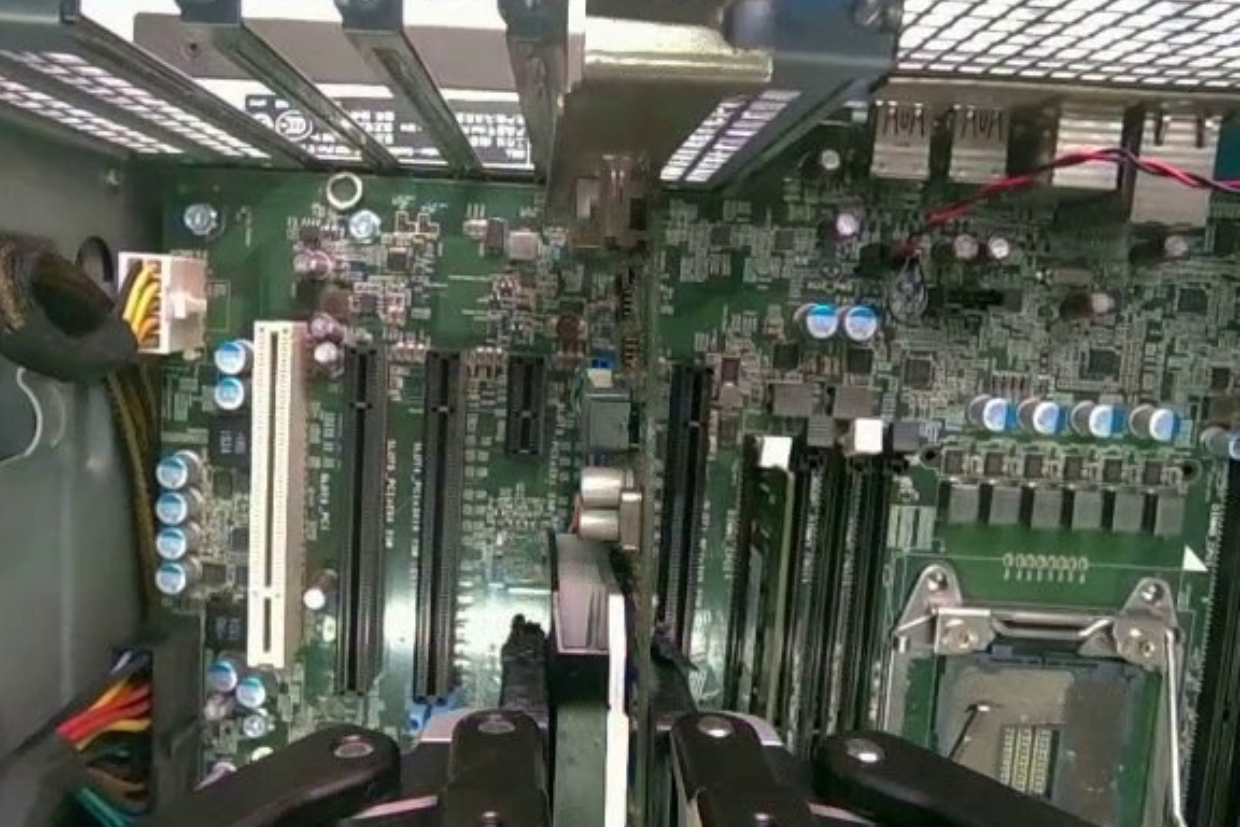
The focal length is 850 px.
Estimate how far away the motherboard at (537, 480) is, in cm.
21.8
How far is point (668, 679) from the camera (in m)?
0.129
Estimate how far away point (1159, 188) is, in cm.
18.0
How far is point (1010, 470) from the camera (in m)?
0.214
